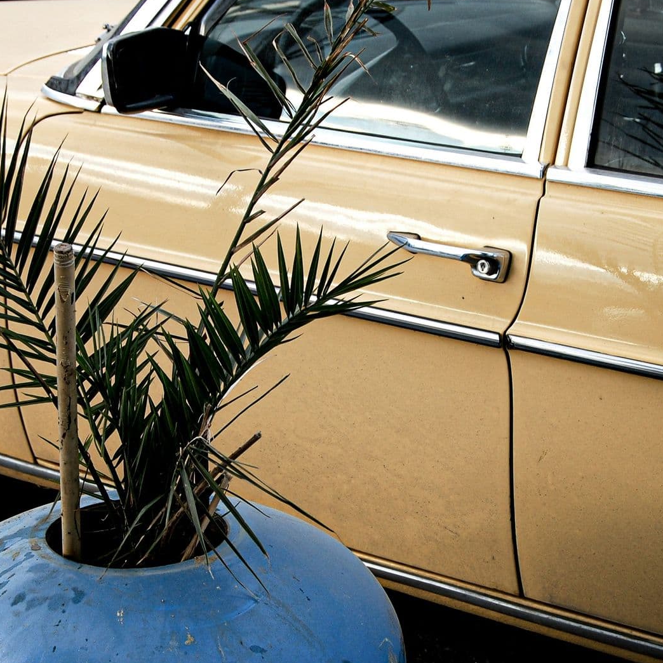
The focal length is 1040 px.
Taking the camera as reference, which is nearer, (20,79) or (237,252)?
(237,252)

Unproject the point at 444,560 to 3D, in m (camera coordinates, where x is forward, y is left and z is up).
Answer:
(2.08, -0.23, -0.46)

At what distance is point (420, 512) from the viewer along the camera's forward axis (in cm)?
205

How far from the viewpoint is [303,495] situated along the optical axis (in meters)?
2.15

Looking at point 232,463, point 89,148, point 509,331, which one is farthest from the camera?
point 89,148

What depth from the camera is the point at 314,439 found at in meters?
2.09

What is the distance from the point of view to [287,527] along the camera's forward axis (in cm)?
153

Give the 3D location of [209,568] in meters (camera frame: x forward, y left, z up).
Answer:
(1.34, 0.16, -0.31)

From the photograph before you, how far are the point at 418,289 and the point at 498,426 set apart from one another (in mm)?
297

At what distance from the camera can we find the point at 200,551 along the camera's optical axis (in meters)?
1.42

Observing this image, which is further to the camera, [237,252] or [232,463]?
[237,252]

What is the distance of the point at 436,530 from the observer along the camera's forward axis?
206cm

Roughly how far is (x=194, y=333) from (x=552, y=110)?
92 cm

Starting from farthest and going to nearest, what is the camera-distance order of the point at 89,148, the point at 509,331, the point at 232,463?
the point at 89,148 → the point at 509,331 → the point at 232,463

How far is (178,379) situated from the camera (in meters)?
1.41

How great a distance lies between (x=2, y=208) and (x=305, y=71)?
0.90 m

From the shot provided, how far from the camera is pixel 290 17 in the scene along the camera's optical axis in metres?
2.25

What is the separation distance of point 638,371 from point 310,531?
2.14 feet

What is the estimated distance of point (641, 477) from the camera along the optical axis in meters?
1.83

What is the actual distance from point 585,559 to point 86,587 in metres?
1.03

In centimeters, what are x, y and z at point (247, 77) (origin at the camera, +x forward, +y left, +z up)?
(225, 18, 55)

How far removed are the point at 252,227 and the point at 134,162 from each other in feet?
1.02
